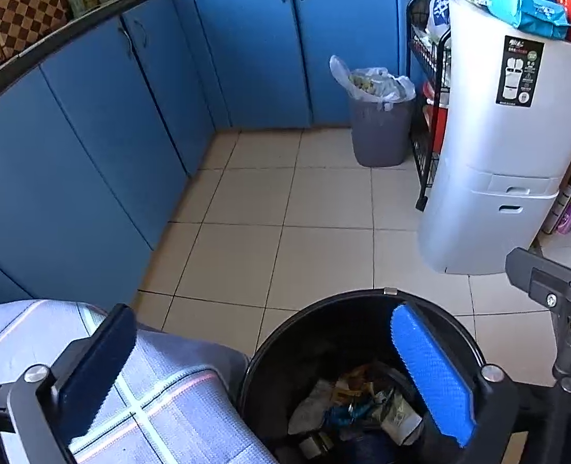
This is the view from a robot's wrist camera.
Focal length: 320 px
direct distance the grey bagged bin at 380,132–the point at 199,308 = 33 inches
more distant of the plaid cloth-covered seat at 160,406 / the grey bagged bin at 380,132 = the grey bagged bin
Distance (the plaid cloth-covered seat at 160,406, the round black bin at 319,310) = 6 inches
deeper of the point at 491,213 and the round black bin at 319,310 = the point at 491,213
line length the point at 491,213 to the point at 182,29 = 48 inches
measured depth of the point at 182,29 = 40 inches
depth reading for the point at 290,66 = 45 inches
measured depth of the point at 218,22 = 40 inches
